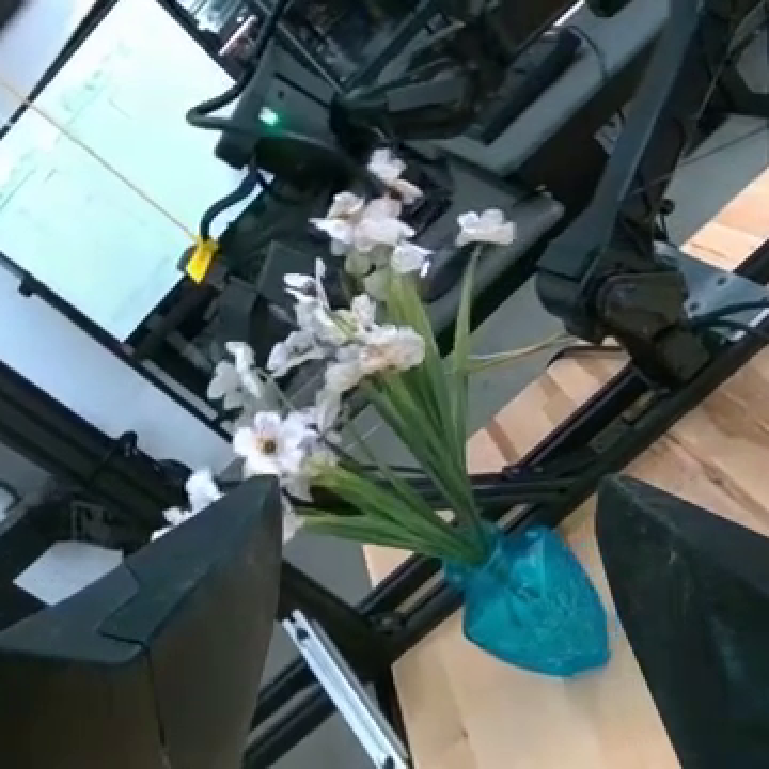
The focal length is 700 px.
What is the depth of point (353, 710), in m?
0.542
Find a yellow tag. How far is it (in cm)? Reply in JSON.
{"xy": [208, 246], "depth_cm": 45.3}
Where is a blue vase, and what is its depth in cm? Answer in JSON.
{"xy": [535, 620], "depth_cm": 43.8}
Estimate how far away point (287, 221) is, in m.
0.436
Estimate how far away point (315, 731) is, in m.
0.627
